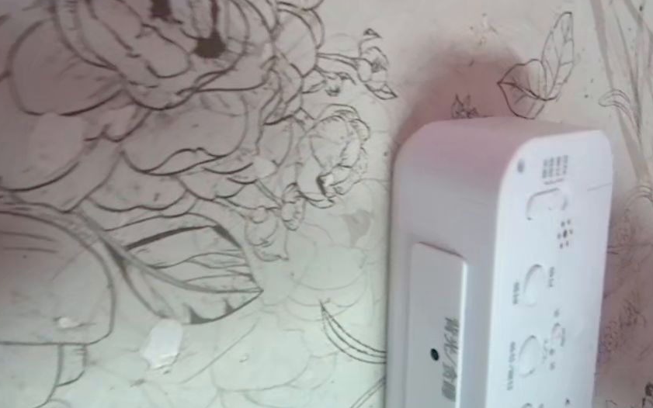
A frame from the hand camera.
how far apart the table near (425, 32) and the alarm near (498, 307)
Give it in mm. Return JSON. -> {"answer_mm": 92}
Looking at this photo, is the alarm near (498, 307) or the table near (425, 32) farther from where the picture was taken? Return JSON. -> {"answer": "table"}
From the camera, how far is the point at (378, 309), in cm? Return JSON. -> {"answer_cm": 20}
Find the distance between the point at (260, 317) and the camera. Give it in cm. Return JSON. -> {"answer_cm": 16}
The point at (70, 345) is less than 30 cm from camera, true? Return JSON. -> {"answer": true}
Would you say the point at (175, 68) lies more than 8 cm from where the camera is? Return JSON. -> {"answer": true}
